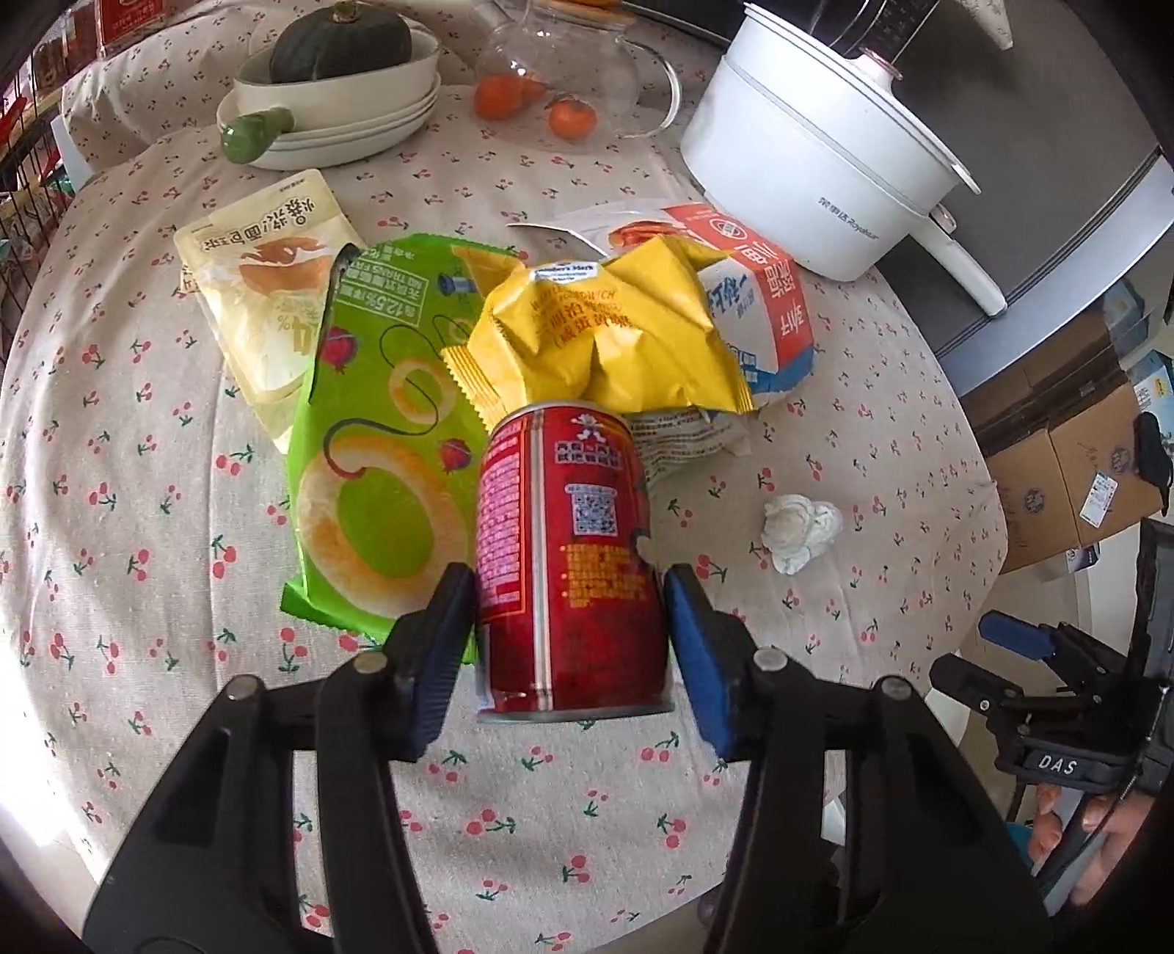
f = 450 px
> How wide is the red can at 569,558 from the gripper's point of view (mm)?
Best guess: 41 mm.
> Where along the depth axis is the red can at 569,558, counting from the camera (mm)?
The depth is 99 mm.
